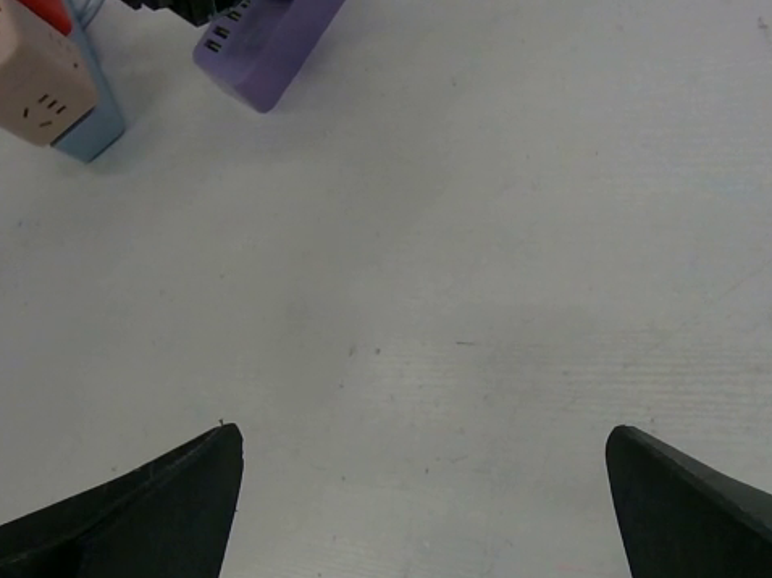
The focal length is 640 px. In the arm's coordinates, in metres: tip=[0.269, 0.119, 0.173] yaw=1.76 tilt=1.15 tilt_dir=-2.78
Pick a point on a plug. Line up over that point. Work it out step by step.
Plug: pixel (13, 68)
Spot straight below the gripper: (547, 480)
Error right in the picture ≈ -0.274 m
Error up in the picture ≈ 0.230 m
Picture right, in the arm's axes = (cos(yaw), sin(yaw)) = (cos(1.76), sin(1.76)) = (-0.188, 0.982)
Picture up, in the arm's axes = (-sin(yaw), cos(yaw)) = (-0.982, -0.188)
Move = error right × picture right + error up × picture up = -0.274 × (-0.188, 0.982) + 0.230 × (-0.982, -0.188) = (-0.174, -0.312) m
Target = tip + move = (0.269, 0.119) + (-0.174, -0.312) = (0.095, -0.193) m
Length of the move = √((-0.174)² + (-0.312)²) = 0.357 m
Lined up before moving (within 0.02 m)? 0.357 ≥ 0.02, so no
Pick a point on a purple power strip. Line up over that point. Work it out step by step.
Purple power strip: pixel (257, 47)
Spot straight below the gripper: (547, 480)
Error right in the picture ≈ -0.146 m
Error up in the picture ≈ 0.243 m
Picture right, in the arm's axes = (cos(yaw), sin(yaw)) = (cos(1.76), sin(1.76)) = (-0.188, 0.982)
Picture up, in the arm's axes = (-sin(yaw), cos(yaw)) = (-0.982, -0.188)
Move = error right × picture right + error up × picture up = -0.146 × (-0.188, 0.982) + 0.243 × (-0.982, -0.188) = (-0.211, -0.189) m
Target = tip + move = (0.269, 0.119) + (-0.211, -0.189) = (0.058, -0.070) m
Length of the move = √((-0.211)² + (-0.189)²) = 0.283 m
Lined up before moving (within 0.02 m)? 0.283 ≥ 0.02, so no
